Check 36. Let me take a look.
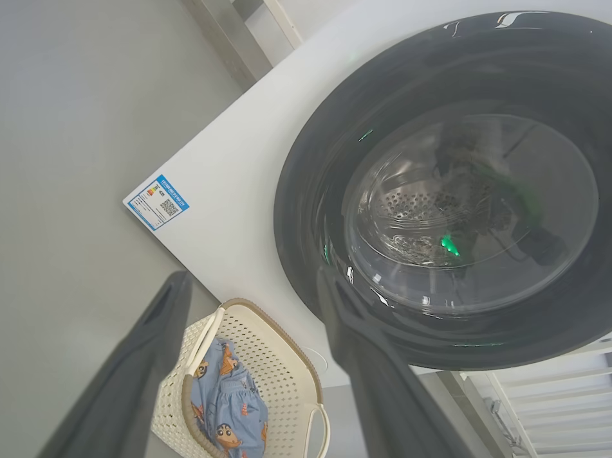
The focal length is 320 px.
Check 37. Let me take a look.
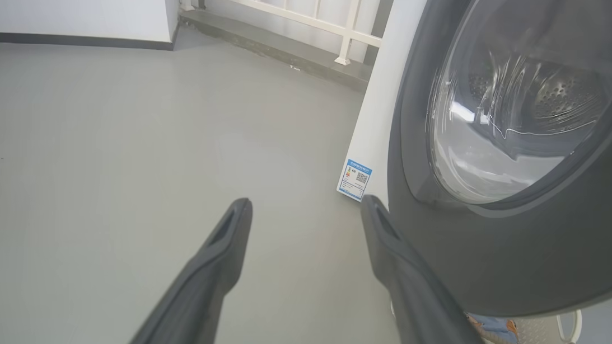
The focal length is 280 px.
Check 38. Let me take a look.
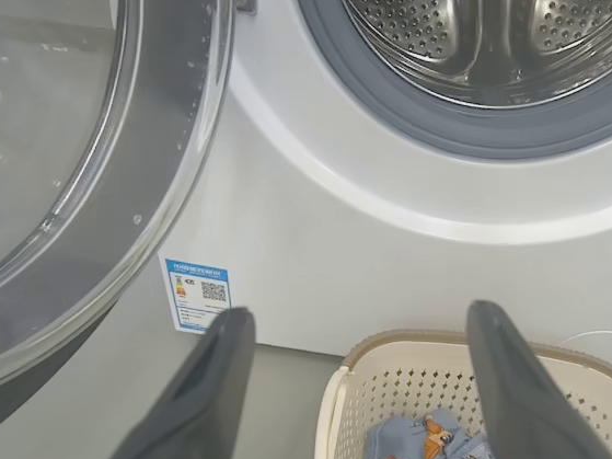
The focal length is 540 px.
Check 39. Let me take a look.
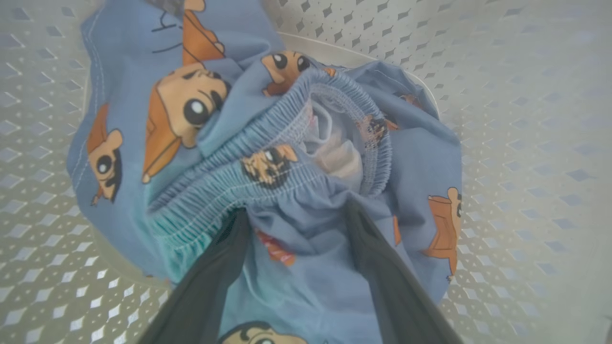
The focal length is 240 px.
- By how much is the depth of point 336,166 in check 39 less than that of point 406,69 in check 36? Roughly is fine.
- 8 inches
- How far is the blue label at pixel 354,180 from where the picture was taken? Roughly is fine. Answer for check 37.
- 27 inches
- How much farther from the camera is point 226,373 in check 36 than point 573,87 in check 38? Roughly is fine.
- 3 inches
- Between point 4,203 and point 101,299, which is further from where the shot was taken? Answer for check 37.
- point 4,203
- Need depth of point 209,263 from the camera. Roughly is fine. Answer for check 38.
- 22 inches
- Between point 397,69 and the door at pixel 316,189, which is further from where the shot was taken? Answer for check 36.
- the door at pixel 316,189
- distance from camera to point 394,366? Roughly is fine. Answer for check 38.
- 20 inches
